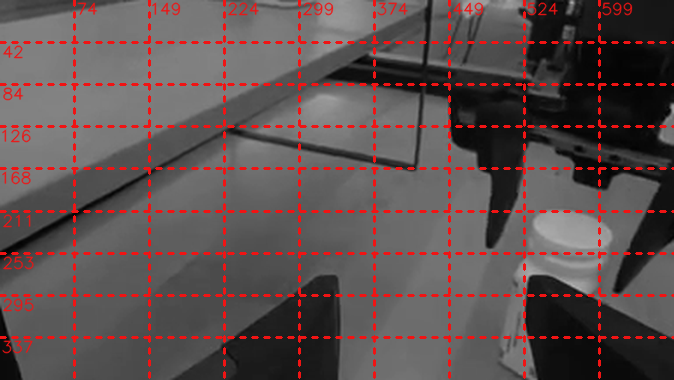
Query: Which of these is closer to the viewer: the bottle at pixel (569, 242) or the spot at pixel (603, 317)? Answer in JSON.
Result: {"estimate": "spot at pixel (603, 317)"}
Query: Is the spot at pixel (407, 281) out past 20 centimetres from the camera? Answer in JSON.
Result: {"estimate": true}
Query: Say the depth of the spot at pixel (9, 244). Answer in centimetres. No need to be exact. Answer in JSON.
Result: {"estimate_cm": 15}
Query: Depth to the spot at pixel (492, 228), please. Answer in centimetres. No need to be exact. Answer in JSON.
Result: {"estimate_cm": 29}
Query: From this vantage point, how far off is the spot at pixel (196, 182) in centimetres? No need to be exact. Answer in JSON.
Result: {"estimate_cm": 49}
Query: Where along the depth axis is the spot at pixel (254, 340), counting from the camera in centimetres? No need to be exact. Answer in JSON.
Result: {"estimate_cm": 8}
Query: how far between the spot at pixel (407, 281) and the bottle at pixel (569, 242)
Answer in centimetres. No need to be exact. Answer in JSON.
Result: {"estimate_cm": 13}
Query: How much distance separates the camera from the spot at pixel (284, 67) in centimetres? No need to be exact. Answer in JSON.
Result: {"estimate_cm": 28}
